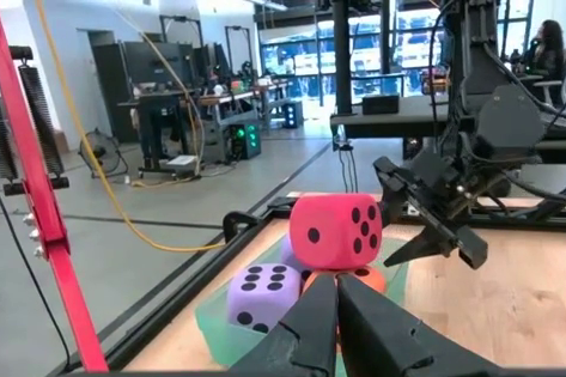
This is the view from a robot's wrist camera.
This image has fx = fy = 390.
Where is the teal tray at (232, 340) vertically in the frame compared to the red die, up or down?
down
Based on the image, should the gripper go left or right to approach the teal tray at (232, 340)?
left
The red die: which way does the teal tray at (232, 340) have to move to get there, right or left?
right
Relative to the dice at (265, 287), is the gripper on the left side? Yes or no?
no
